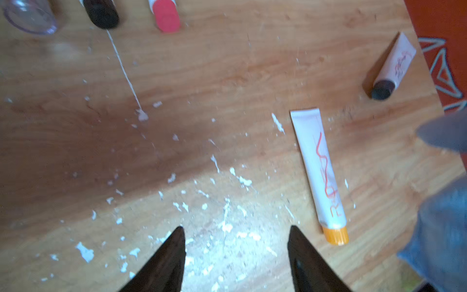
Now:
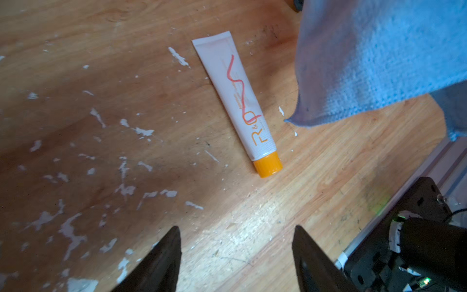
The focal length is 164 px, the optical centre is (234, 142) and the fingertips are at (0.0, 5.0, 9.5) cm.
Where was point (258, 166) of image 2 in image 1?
[328, 232]
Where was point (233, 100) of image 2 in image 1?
[318, 173]
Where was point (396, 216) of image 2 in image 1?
out of view
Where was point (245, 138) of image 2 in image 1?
[321, 207]
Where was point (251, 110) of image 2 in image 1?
[331, 186]
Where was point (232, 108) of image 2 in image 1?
[316, 179]
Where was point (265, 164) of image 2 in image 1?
[335, 234]
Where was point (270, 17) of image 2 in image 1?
[349, 99]
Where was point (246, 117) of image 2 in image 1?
[327, 191]
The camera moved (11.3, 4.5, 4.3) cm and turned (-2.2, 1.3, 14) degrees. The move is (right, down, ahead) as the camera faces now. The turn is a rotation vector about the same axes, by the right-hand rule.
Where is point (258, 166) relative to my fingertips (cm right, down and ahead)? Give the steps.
In image 1: (328, 232)
Lens distortion: small
Without the rotation = (328, 232) rotated by (2.2, -1.3, -14) degrees = (339, 199)
Shift in x = 339 - 258 = 81 px
Pixels from centre = 339 - 234 = 105 px
Depth = (focal length · move right - pixels from centre · move ahead) / shift = (164 · 11.3 - 105 · 4.3) / 81 = (1853.2 - 451.5) / 81 = 1401.7 / 81 = 17.3 cm
Right of the camera ≈ 2.5 cm
Down from the camera ≈ 2.3 cm
From the fingertips = (right, down, depth) - fingertips = (2.5, 2.3, 17.3) - (0.0, 5.0, 9.5) = (2.5, -2.7, 7.8) cm
Would the fingertips close on that exact spot? no
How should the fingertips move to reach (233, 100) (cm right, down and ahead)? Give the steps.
In image 1: (318, 173)
Lens distortion: small
Without the rotation = (318, 173) rotated by (2.2, -1.3, -14) degrees = (317, 146)
Shift in x = 317 - 233 = 84 px
Pixels from centre = 317 - 234 = 83 px
Depth = (focal length · move right - pixels from centre · move ahead) / shift = (164 · 11.3 - 83 · 4.3) / 84 = (1853.2 - 356.9) / 84 = 1496.3 / 84 = 17.8 cm
Right of the camera ≈ -0.1 cm
Down from the camera ≈ -4.2 cm
From the fingertips = (right, down, depth) - fingertips = (-0.1, -4.2, 17.8) - (0.0, 5.0, 9.5) = (-0.1, -9.2, 8.3) cm
Would the fingertips close on that exact spot? no
